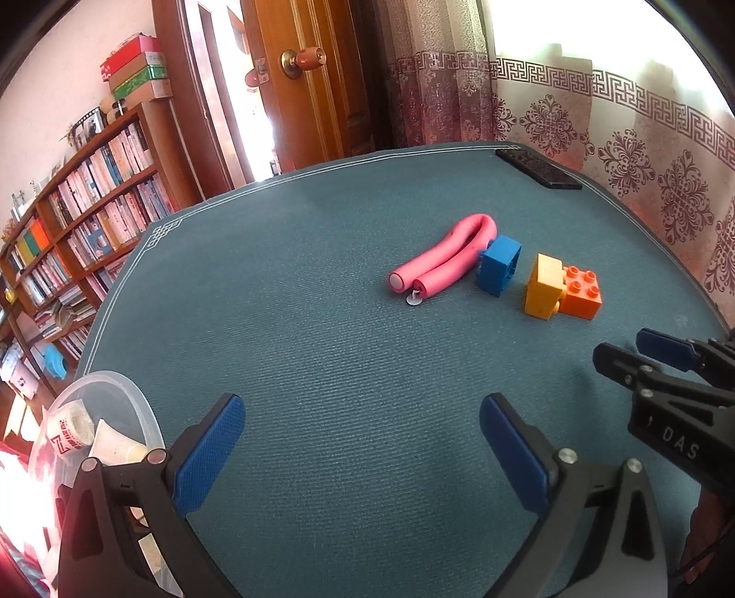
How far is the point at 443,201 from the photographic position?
0.29 meters

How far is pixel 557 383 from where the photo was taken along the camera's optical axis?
0.14m

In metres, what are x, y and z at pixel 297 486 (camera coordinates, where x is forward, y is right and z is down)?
(0.123, -0.033, 0.088)

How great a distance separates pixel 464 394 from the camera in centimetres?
14.5

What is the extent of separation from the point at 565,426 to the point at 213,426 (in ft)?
0.56

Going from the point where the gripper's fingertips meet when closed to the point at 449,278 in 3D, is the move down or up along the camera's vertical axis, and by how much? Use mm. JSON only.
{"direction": "up", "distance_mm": 60}

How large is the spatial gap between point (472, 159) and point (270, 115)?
37.8 centimetres

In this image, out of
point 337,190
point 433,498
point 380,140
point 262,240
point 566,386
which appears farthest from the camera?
point 380,140

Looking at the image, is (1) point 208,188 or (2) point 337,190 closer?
(2) point 337,190

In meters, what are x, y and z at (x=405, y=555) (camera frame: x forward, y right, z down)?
(0.093, 0.020, 0.110)

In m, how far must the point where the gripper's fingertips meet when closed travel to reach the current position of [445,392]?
0.05

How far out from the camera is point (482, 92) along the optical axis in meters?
0.42

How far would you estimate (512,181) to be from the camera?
0.32 m

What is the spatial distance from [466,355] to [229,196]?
448 millimetres

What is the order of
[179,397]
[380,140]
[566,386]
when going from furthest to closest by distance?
[380,140], [179,397], [566,386]

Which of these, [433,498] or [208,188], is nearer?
[433,498]

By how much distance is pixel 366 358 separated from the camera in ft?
0.56

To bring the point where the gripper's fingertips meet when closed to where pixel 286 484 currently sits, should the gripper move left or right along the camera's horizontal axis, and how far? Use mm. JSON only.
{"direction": "left", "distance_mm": 39}

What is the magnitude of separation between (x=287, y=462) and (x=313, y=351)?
0.07 meters

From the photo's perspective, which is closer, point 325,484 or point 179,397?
point 325,484

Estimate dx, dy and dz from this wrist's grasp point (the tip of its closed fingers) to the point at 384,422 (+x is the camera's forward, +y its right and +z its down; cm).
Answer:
(1.1, 1.2, 2.3)

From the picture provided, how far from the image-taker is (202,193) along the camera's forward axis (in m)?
1.03

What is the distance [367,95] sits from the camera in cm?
71.8

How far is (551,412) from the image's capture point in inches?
4.97

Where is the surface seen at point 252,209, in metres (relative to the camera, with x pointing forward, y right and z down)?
(0.352, -0.152, -0.146)

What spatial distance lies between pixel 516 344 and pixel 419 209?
0.18 meters

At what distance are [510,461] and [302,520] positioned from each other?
101mm
